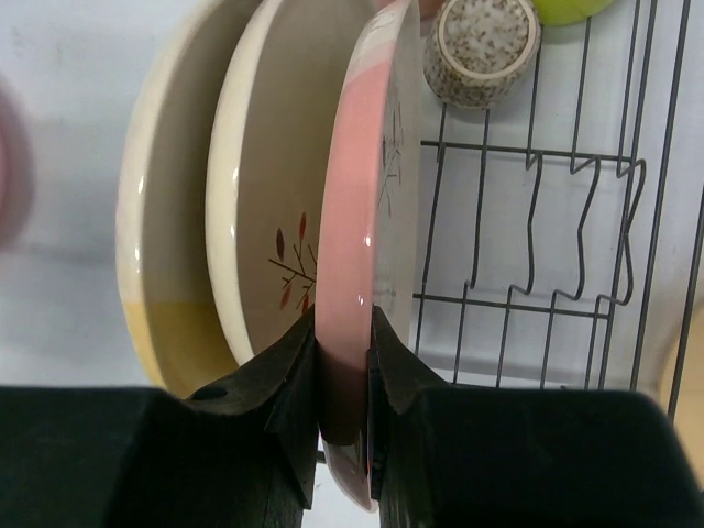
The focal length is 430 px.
[request] Please tell me the depth of point (468,484) as seen from the camera.
[reply] 2.9 centimeters
[request] Is it point (108,125) or point (336,465) that's farther from the camera?
[reply] point (108,125)
[request] From this vantage point, how far off is point (460,103)?
[reply] 29.4 centimeters
[request] Is point (74,36) or is point (285,23) the farther one from the camera?
[reply] point (74,36)
[request] From where this photo was taken, how far away is point (174,94)?
[reply] 12.5 centimeters
